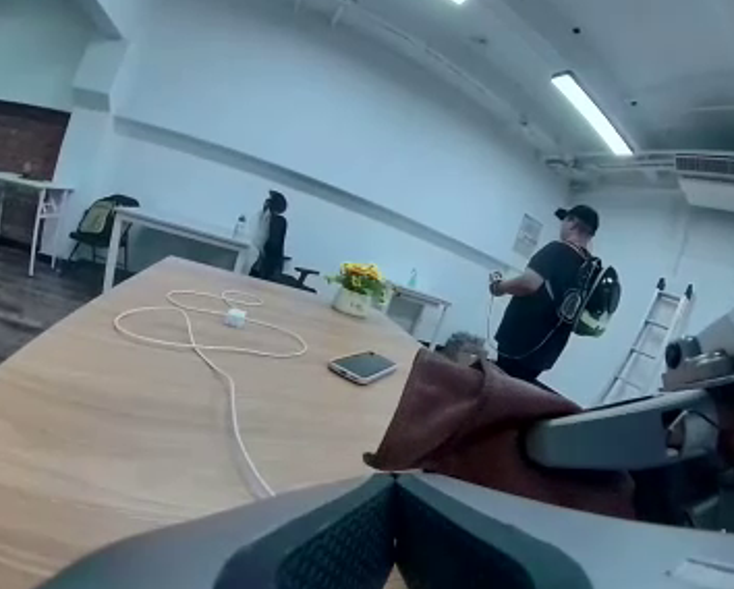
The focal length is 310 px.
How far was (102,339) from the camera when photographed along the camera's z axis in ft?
1.165

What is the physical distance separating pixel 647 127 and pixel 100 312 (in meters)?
4.496

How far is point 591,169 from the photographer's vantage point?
3.312 m

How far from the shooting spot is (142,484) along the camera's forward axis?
0.613 ft

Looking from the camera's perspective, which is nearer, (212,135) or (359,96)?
(212,135)

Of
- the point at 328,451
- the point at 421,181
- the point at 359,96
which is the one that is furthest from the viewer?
the point at 421,181

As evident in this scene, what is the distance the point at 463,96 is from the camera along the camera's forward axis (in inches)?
128.67

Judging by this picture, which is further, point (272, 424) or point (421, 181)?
point (421, 181)

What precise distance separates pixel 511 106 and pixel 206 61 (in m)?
3.119

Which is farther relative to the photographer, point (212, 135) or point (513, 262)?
point (513, 262)

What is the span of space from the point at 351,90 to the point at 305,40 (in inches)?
26.40

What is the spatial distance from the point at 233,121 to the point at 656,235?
4.795 meters

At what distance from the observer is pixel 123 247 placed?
2.515m

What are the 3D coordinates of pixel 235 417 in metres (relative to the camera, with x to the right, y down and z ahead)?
(-0.139, 0.126, 0.301)

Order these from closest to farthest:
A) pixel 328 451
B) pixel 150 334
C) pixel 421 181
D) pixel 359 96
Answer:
pixel 328 451, pixel 150 334, pixel 359 96, pixel 421 181

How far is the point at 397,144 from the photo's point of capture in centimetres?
319.2

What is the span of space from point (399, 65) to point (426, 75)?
32.5 cm

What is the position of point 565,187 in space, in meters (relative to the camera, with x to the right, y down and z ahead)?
(2.895, -1.650, 4.066)

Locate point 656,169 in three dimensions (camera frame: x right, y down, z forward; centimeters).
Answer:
(313.5, -148.0, 256.8)

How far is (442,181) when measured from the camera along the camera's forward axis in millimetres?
3449

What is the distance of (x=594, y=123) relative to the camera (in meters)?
2.269

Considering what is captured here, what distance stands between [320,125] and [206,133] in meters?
1.069

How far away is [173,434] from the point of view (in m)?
0.253
